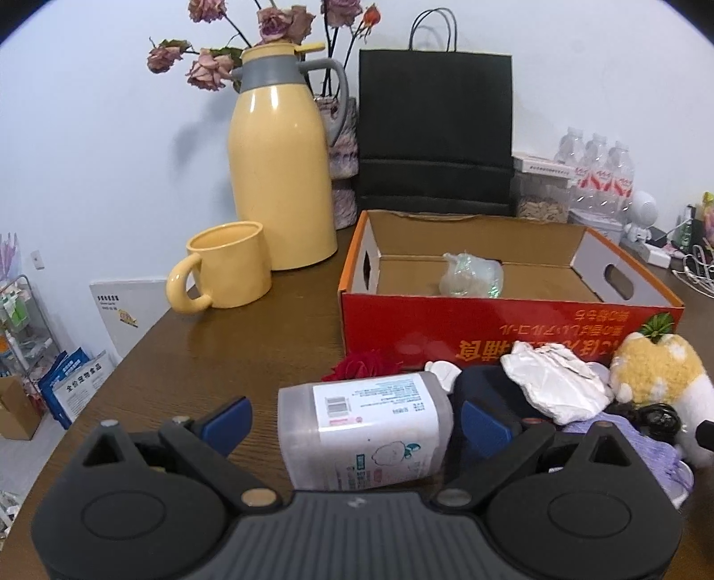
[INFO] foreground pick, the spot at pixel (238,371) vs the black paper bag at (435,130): the spot at pixel (238,371)
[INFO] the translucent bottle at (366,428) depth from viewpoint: 14.2 centimeters
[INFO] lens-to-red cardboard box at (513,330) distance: 23.0 centimeters
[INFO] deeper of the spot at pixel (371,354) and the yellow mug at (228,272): the yellow mug at (228,272)
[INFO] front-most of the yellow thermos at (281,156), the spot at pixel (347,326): the spot at pixel (347,326)
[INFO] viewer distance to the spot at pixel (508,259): 43.0 centimeters
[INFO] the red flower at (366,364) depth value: 22.3 centimeters
